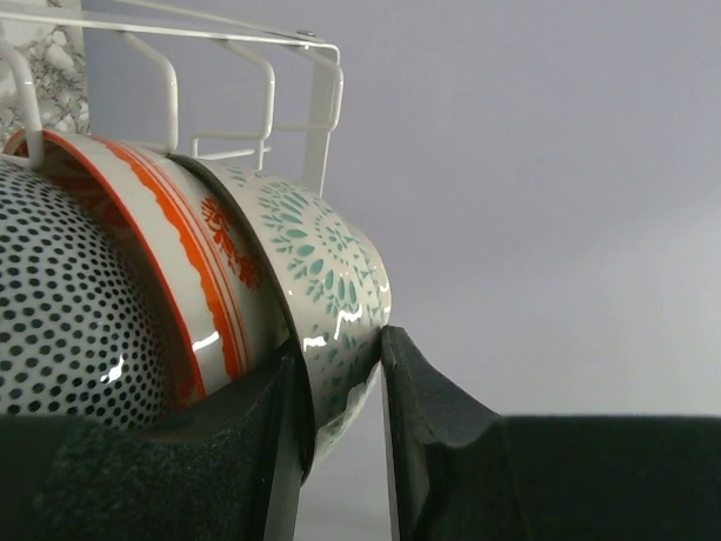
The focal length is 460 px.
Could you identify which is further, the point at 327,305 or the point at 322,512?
the point at 322,512

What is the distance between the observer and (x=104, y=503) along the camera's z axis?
3.9 cm

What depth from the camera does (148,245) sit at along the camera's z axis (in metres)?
0.098

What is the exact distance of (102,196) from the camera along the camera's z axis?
0.109 metres

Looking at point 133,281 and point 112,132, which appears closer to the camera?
point 133,281

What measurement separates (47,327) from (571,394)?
62.9cm

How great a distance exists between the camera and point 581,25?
0.413 metres

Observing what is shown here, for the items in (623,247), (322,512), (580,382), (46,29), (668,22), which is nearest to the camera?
(46,29)

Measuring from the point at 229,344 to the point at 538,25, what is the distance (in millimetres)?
434

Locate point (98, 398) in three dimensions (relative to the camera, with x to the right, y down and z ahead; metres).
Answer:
(-0.051, 0.025, 0.089)

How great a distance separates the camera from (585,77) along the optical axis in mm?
432

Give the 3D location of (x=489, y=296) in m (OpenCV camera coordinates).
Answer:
(0.151, 0.031, 0.535)

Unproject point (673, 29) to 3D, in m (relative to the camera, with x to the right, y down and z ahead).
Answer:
(0.284, -0.218, 0.412)

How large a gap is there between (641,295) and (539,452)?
58.8cm

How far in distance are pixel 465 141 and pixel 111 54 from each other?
1.079ft

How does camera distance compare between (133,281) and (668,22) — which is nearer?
(133,281)

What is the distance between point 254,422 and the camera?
3.04 inches

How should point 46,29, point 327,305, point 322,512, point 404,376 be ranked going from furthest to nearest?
point 322,512 > point 46,29 > point 327,305 > point 404,376

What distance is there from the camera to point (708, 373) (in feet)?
1.881

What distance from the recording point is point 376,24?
41.9 cm

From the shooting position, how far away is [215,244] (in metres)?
0.113

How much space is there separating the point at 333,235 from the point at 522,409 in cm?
55.8
